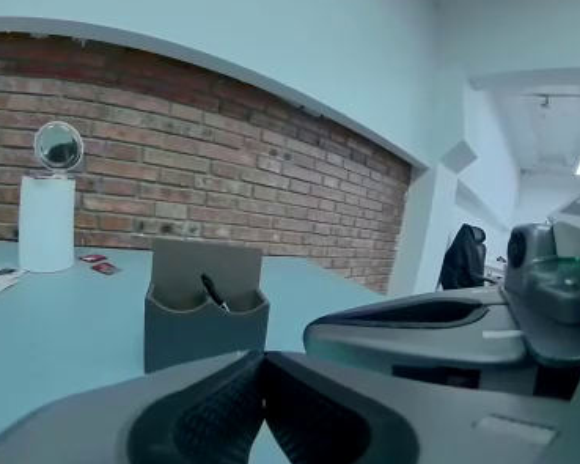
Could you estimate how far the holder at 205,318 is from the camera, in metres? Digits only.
0.259

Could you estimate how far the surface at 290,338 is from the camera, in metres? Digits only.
0.392

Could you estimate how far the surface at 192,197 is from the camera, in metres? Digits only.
0.763

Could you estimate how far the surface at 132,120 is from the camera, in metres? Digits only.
0.603

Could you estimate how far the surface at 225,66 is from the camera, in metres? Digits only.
0.658

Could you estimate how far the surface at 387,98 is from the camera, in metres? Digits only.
1.090

